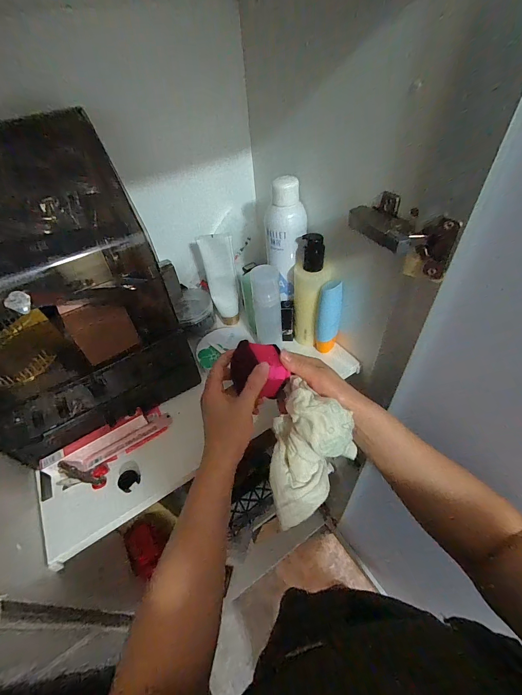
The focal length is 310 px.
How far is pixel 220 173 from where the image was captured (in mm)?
466

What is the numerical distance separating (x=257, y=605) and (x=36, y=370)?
3.605 ft

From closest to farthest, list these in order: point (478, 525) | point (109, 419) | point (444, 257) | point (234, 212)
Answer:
point (444, 257) → point (478, 525) → point (109, 419) → point (234, 212)

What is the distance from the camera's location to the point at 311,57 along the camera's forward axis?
0.327 m

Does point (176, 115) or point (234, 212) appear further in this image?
point (234, 212)

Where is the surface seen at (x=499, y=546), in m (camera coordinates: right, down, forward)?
(0.223, 0.187, 0.287)

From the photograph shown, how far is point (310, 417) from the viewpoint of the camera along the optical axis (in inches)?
12.53

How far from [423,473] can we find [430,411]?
9.5cm

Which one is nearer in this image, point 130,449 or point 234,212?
point 130,449

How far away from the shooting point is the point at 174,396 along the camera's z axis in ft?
1.406

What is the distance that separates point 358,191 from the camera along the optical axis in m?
0.337

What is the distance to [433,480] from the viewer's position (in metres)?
0.321

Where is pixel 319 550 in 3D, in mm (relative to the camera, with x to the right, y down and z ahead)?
(210, 733, 1103)

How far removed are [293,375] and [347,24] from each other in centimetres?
34.6

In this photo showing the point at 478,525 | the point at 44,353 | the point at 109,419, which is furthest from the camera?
the point at 109,419

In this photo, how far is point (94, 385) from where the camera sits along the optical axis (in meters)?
0.379

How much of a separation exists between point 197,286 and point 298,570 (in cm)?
107.1

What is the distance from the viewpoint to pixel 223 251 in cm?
45.4

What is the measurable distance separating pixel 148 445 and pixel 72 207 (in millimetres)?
301

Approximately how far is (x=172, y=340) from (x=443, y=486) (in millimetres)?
347

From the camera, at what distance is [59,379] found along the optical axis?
1.172 ft

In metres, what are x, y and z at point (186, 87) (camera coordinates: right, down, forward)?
(-0.097, -0.339, 0.398)

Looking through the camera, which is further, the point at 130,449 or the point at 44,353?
the point at 130,449
